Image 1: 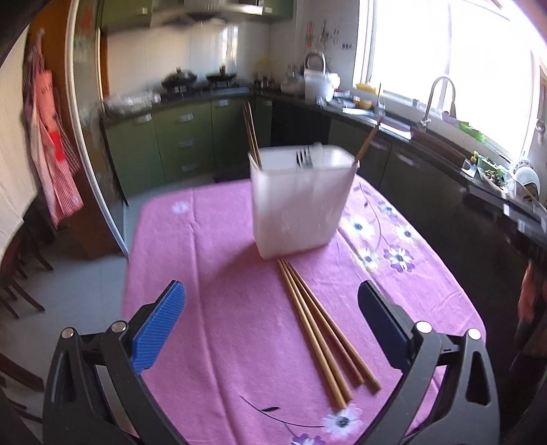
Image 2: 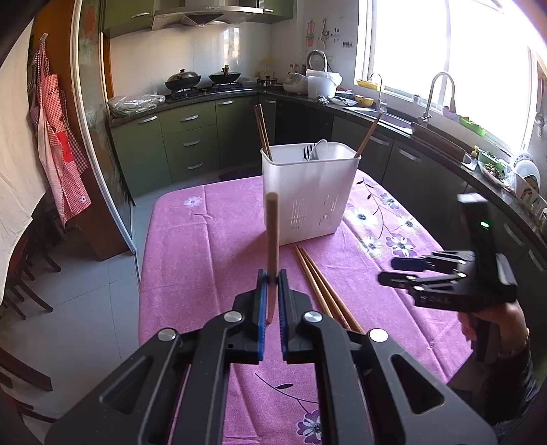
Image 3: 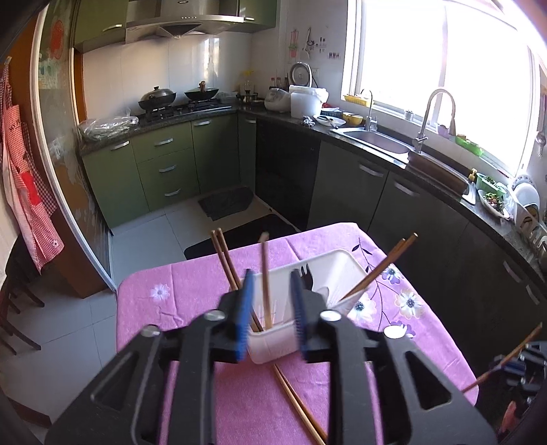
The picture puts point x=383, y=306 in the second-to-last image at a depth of 27.1 cm.
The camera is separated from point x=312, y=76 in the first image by 113.3 cm.
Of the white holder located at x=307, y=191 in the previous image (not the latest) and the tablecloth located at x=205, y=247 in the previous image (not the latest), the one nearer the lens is the white holder.
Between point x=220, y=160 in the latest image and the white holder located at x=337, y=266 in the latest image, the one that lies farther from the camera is point x=220, y=160 in the latest image.
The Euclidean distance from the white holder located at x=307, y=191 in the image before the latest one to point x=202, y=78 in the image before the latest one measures 210.4 cm.
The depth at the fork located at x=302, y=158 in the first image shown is 29.5 cm.
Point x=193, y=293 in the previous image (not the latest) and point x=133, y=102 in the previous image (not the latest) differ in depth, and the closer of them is point x=193, y=293 in the previous image (not the latest).
